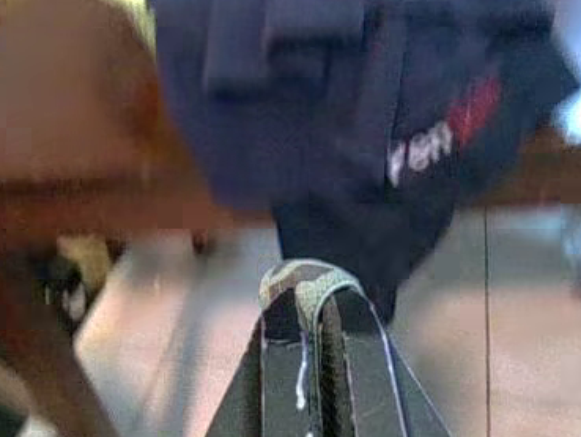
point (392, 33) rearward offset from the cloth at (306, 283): 9 inches
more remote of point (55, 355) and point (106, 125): point (55, 355)
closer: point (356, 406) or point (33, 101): point (356, 406)
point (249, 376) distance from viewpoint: 3 inches
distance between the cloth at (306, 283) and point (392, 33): 10 inches
